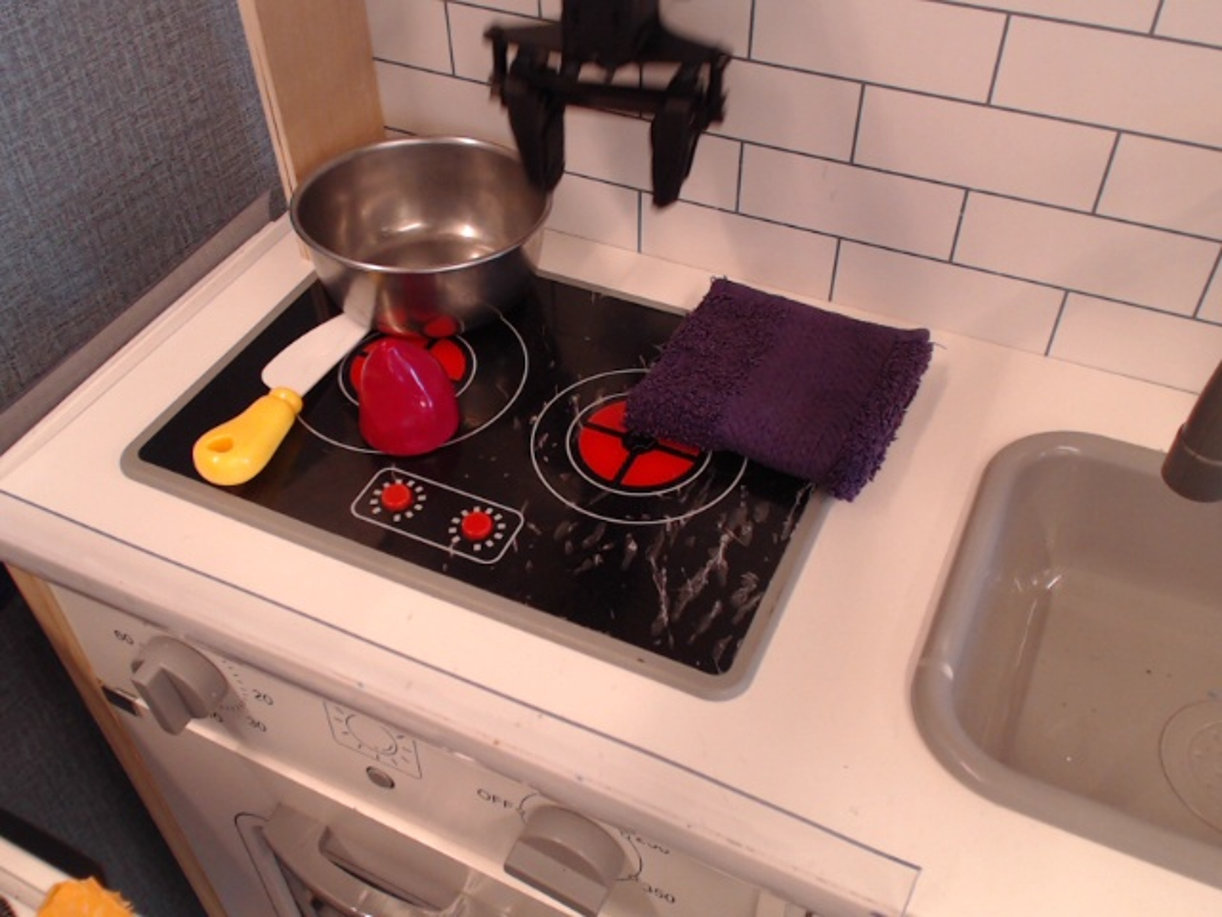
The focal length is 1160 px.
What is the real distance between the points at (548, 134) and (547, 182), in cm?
2.1
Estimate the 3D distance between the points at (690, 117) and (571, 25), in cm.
6.0
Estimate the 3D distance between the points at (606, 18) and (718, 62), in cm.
4.8
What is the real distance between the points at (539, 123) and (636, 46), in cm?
5.3
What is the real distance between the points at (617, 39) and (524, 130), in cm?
6.1
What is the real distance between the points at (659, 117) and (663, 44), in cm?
3.0
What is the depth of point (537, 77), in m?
0.49
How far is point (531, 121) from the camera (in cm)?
49.4
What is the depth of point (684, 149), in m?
0.48
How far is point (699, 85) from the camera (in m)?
0.48
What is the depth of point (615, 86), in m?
0.49
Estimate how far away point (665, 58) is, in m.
0.47
